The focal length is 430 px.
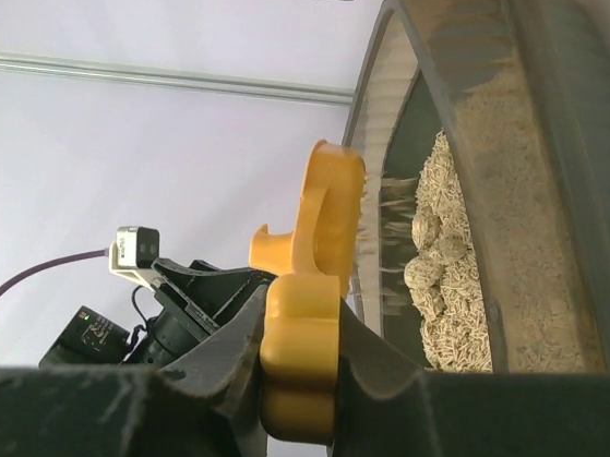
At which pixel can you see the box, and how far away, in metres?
[562, 143], 0.161 metres

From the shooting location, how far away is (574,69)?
18.6 cm

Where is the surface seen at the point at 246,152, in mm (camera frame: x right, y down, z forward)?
(-131, -168, 945)

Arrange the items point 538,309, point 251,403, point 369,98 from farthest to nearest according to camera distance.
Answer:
1. point 369,98
2. point 538,309
3. point 251,403

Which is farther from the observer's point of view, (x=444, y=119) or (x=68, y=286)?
(x=68, y=286)

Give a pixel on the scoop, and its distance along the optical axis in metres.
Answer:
[322,231], 0.193 metres

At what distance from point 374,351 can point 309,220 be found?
0.107 meters

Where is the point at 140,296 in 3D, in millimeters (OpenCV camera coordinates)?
(-334, 137, 851)

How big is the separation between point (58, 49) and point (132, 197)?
1.129ft

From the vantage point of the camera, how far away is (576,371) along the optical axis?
0.433ft

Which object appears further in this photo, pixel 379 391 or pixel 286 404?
pixel 286 404

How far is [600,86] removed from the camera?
194 millimetres

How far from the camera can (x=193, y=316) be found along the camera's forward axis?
363 millimetres

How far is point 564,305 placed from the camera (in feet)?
0.462

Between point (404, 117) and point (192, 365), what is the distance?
0.353 m

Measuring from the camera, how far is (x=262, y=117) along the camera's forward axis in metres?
0.966

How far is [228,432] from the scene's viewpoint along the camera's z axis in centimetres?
6.4

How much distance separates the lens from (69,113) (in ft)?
3.014

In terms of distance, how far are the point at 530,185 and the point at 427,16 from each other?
0.108 meters
